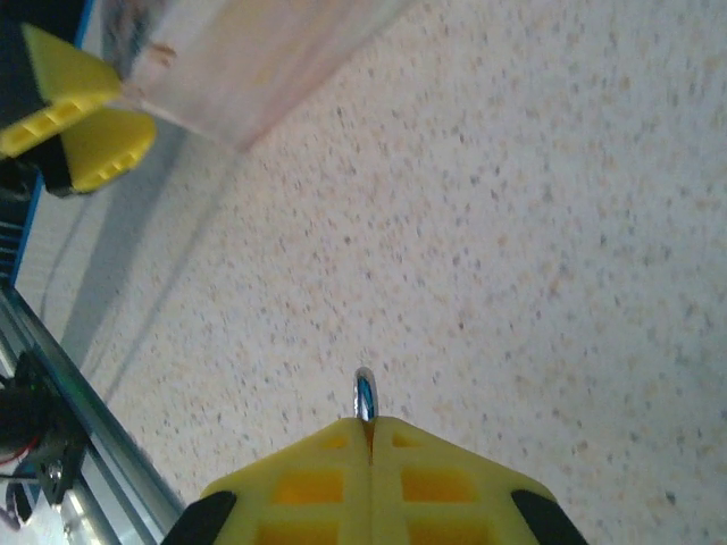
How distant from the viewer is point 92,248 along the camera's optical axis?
1.445ft

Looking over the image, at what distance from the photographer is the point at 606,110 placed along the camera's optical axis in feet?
0.515

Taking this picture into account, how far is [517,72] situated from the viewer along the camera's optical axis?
181 millimetres

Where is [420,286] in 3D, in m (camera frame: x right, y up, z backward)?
(0.024, -0.004, -0.194)

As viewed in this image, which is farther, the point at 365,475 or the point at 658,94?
the point at 658,94

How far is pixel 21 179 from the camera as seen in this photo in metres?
0.253

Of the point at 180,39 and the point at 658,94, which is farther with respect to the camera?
the point at 180,39

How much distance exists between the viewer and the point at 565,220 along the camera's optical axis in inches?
6.30

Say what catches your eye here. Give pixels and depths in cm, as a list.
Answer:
- padlock (364, 395): 9.7 cm
- tin (227, 68): 22.6 cm

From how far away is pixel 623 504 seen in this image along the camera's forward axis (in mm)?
136

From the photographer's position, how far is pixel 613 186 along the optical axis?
0.152m

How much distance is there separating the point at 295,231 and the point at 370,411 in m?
0.170

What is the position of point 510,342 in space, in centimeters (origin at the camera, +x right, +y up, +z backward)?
(5.4, -2.4, -16.6)

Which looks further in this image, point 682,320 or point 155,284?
point 155,284

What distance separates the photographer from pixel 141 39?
21.2 cm

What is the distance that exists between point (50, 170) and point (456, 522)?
31.4 centimetres

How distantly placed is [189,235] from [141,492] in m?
0.185

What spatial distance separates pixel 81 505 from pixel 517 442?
1.252ft
